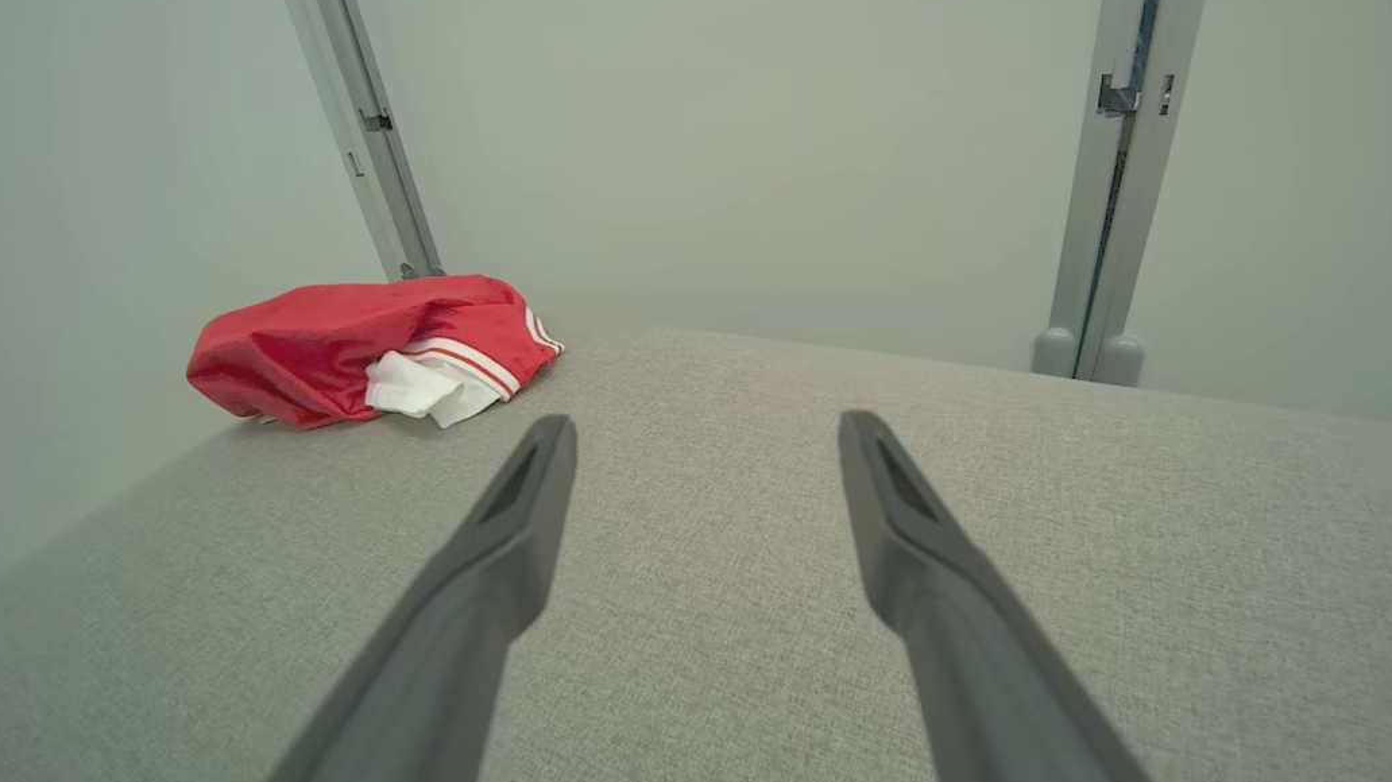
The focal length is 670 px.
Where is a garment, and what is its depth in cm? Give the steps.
Location: (285, 356)
Edges: (188, 366), (556, 343)
Size in pixels = √((556 - 188)² + (366 - 343)²) = 369 px
True size ≈ 25.7 cm
Distance from the camera = focal length · true size / size in pixels = 670 · 25.7 / 369 = 46.7 cm
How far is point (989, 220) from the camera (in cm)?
72.2
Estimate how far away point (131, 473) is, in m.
0.756
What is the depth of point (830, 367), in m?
0.480
